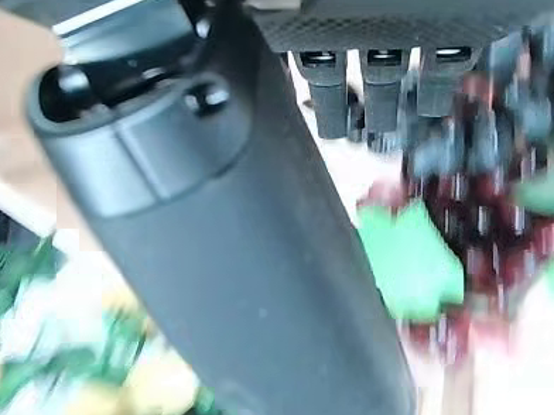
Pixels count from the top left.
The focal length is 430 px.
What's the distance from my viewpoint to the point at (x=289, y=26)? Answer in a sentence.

The camera's distance to the point at (x=289, y=26) comes out to 0.073 m.

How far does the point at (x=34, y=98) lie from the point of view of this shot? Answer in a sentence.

In this image, the depth of the point at (x=34, y=98) is roughly 0.059 m.

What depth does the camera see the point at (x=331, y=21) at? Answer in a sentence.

The depth of the point at (x=331, y=21) is 0.073 m.

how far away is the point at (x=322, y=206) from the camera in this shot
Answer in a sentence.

The point at (x=322, y=206) lies at roughly 0.072 m from the camera.

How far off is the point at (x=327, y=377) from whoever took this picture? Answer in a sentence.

Measured from the camera, the point at (x=327, y=377) is 0.082 m away.

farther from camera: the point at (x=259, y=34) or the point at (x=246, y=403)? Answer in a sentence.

Of the pair the point at (x=259, y=34) and the point at (x=246, y=403), the one farther out is the point at (x=246, y=403).

